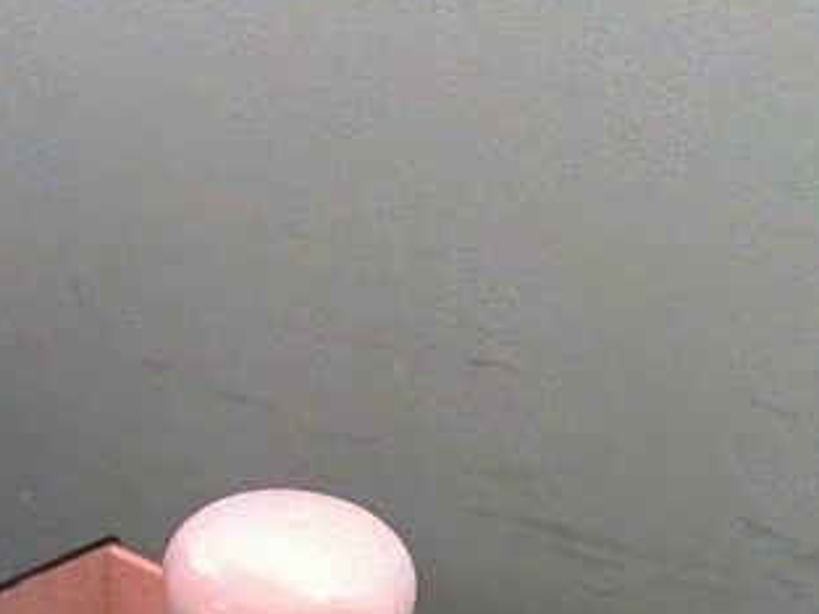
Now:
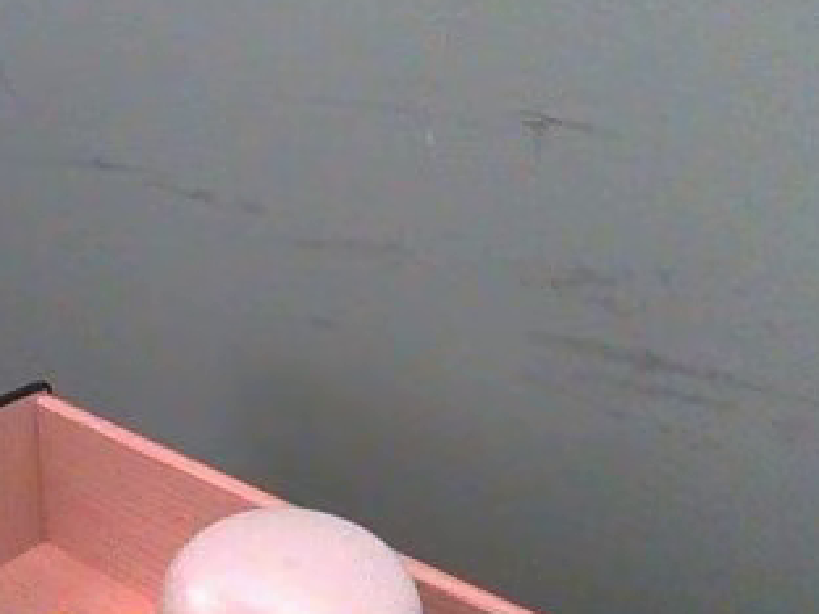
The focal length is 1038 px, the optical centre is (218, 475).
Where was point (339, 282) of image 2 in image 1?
[337, 465]
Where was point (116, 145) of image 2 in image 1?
[167, 355]
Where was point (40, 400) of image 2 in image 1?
[112, 549]
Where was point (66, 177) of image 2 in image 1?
[126, 375]
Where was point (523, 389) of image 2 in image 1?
[473, 549]
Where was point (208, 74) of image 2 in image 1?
[241, 311]
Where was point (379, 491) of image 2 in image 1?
out of view
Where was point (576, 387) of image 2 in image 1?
[510, 548]
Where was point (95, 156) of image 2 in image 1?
[150, 361]
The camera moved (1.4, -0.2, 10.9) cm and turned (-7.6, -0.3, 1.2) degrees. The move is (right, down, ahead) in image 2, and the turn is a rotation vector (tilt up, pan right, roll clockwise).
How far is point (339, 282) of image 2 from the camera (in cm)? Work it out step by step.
In image 1: (337, 465)
Lens distortion: small
Corrected for the turn = (337, 465) rotated by (7.6, 0.3, -1.2) degrees = (342, 324)
Disparity in y = 324 - 282 = 42 px
Pixels from centre = 324 - 475 = -151 px
Depth = (focal length · move down - pixels from centre · move ahead) / disparity = (1038 · (-0.2) - (-151) · 10.9) / 42 = (-207.6 - (-1645.9)) / 42 = 1438.3 / 42 = 34.2 cm
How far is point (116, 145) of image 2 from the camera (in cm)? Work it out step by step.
In image 1: (167, 355)
Lens distortion: small
Corrected for the turn = (167, 355) rotated by (7.6, 0.3, -1.2) degrees = (167, 214)
Disparity in y = 214 - 145 = 69 px
Pixels from centre = 214 - 475 = -261 px
Depth = (focal length · move down - pixels from centre · move ahead) / disparity = (1038 · (-0.2) - (-261) · 10.9) / 69 = (-207.6 - (-2844.9)) / 69 = 2637.3 / 69 = 38.2 cm
